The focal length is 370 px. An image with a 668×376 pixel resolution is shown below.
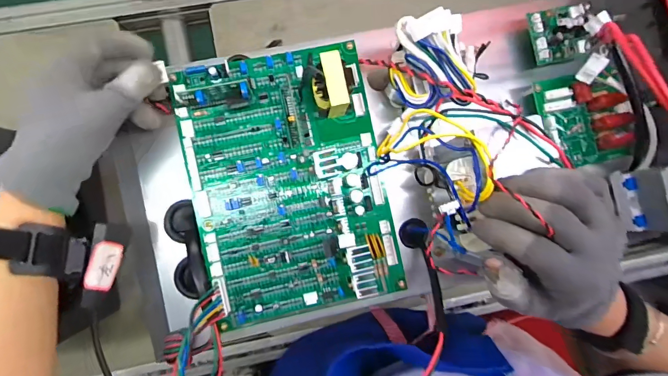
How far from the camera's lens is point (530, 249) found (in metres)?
0.25

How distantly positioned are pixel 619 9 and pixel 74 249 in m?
0.55

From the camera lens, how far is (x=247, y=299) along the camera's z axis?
1.121ft

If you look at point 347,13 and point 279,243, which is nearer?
point 279,243

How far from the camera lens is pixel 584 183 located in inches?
10.00

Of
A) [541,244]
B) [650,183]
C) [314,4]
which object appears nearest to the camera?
[541,244]

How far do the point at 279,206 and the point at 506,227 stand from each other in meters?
0.19

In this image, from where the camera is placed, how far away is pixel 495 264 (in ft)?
0.83

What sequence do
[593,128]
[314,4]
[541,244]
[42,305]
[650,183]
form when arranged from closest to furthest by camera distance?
[541,244]
[42,305]
[650,183]
[593,128]
[314,4]

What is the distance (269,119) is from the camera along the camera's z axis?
349 millimetres

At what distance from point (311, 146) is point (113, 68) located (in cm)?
17.5

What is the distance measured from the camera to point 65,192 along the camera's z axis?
28.2cm

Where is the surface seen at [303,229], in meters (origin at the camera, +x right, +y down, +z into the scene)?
(-0.028, 0.039, 0.347)

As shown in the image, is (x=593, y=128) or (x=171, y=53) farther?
(x=171, y=53)

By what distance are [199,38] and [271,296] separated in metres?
0.56

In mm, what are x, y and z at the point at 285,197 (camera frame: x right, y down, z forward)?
(-45, 9, 347)

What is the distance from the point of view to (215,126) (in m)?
0.34

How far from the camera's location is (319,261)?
1.136 feet

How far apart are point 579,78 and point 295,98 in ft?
0.87

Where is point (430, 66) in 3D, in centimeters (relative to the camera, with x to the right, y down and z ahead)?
(7.7, -9.7, 29.9)

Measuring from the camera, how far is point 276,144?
0.35 m

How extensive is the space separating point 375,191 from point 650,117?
10.09 inches

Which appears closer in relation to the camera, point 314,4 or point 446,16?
point 446,16
